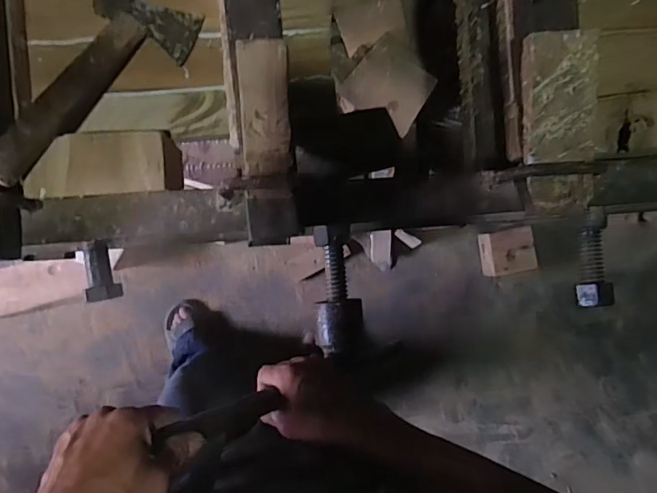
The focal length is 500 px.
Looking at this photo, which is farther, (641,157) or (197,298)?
(197,298)

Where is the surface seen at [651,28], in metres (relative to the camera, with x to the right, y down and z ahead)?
(0.425, -0.287, 0.654)

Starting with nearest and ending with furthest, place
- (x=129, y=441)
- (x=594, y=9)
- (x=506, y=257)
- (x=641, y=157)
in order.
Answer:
1. (x=129, y=441)
2. (x=641, y=157)
3. (x=594, y=9)
4. (x=506, y=257)

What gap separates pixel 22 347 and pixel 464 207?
1246mm

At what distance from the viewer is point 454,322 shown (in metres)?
1.439

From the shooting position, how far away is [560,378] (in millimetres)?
1364

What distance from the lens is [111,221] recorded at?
57.6 cm

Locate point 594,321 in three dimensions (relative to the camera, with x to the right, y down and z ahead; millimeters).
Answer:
(739, 207, 1379)

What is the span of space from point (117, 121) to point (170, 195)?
0.128 m

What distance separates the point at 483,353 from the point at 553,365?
0.606 ft

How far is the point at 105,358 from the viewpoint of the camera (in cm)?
132.7

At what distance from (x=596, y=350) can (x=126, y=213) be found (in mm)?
1305

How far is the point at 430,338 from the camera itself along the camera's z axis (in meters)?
1.392

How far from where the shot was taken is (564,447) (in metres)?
1.373

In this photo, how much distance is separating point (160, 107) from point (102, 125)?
2.89 inches

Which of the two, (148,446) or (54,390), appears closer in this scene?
(148,446)

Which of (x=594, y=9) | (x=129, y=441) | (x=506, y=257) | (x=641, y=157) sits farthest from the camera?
(x=506, y=257)

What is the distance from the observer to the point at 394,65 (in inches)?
43.60

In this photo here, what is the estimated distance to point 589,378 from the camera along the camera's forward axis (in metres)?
1.371

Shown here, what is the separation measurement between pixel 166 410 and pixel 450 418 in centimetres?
112.1

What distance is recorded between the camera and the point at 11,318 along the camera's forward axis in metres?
1.299

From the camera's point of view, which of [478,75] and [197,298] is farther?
[197,298]

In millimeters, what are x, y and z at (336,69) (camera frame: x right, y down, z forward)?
(19, -409, 1148)
